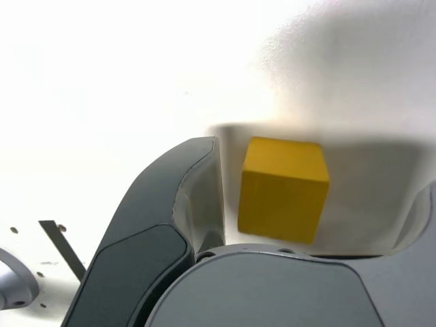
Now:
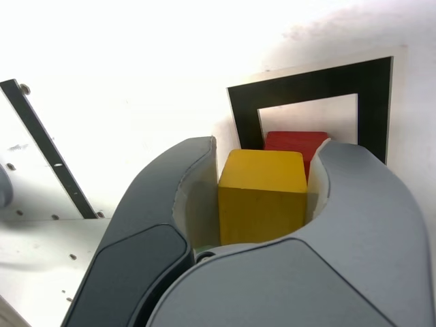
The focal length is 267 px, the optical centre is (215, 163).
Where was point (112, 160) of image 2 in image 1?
hidden
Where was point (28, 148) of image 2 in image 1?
[58, 264]
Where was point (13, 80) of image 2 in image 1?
[53, 221]
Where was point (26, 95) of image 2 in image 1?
[62, 232]
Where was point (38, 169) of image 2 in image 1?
[66, 280]
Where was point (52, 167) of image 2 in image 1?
[80, 280]
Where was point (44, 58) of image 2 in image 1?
[82, 212]
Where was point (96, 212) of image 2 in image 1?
hidden
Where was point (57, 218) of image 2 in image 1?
hidden
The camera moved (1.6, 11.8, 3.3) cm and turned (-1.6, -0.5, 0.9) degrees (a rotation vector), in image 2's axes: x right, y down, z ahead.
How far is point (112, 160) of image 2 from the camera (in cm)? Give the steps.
Match in image 1: hidden, so can't triangulate
Depth ≈ 23.6 cm
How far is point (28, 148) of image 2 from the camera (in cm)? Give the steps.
Match in image 1: (58, 264)
Lens distortion: small
Without the rotation = (58, 264) rotated by (1.6, 0.5, -0.9) degrees = (64, 257)
Disparity in y = 257 - 148 = 109 px
Pixels from centre = 257 - 163 = 94 px
Depth = (focal length * move down - pixels from centre * move ahead) / disparity = (267 * 11.8 - 94 * 3.3) / 109 = (3150.6 - 310.2) / 109 = 2840.4 / 109 = 26.1 cm
